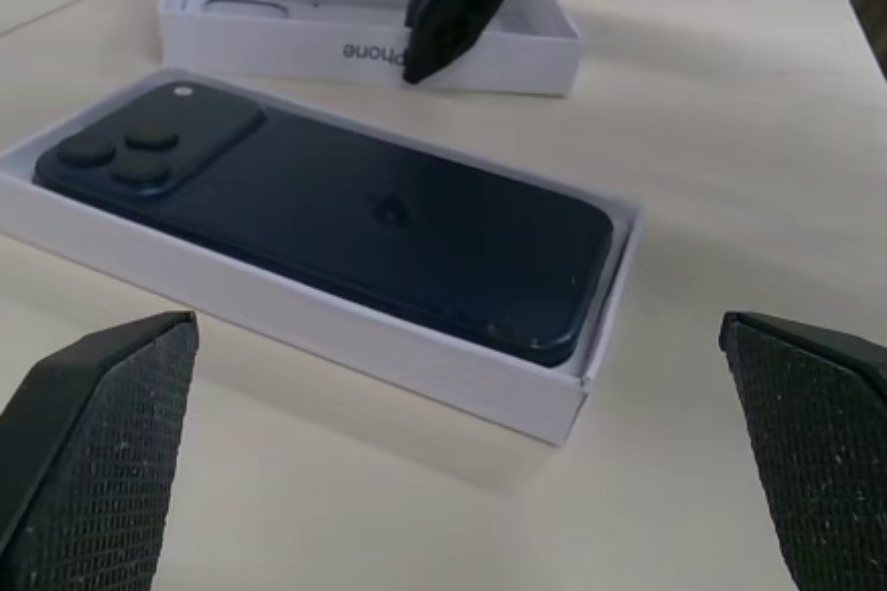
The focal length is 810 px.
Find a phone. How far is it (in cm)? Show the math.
Location: (222, 161)
Edges: (91, 126), (594, 294)
Size in the image = √((594 - 91)² + (294 - 126)²) = 530 px
Physical size ≈ 15.2 cm
Distance from the camera = focal length · physical size / size in the image = 810 · 15.2 / 530 = 23.2 cm
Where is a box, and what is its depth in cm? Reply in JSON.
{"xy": [498, 386], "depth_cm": 18.8}
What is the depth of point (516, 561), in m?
0.17
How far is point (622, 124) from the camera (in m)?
0.35
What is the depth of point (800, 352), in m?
0.09
